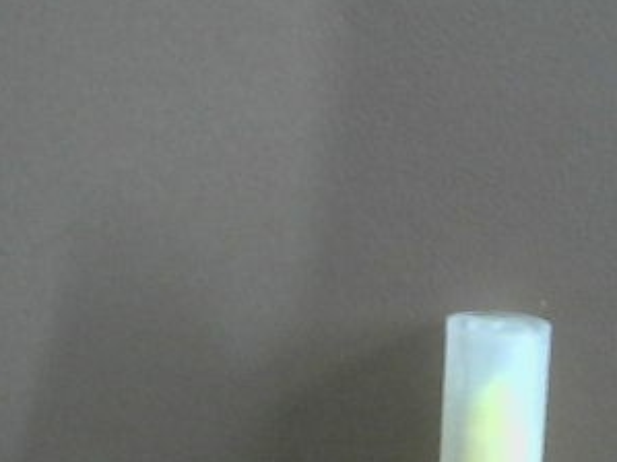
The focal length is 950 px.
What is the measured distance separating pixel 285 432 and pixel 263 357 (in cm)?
1.3

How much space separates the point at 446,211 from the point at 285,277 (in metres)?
0.027

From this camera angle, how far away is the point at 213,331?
0.153 m

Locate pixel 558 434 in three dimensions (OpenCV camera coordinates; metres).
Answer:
(0.040, 0.033, 0.151)

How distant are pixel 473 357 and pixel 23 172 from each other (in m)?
0.075

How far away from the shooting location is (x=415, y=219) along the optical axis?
0.148 metres

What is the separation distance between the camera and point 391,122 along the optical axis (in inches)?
5.78

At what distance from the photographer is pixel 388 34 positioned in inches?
5.71

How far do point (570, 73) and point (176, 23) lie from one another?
6.1 centimetres

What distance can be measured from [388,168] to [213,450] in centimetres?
5.3

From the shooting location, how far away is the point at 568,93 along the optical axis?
0.144 metres

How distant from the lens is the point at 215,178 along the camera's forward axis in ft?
0.492

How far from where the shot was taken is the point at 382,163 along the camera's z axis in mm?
148

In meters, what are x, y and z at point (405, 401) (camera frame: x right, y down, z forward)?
(0.015, 0.027, 0.152)

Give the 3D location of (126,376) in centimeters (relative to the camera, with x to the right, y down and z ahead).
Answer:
(-2.9, 2.3, 15.5)

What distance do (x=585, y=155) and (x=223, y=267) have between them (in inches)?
2.32

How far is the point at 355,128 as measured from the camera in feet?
0.483

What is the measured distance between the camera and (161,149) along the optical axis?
5.91 inches
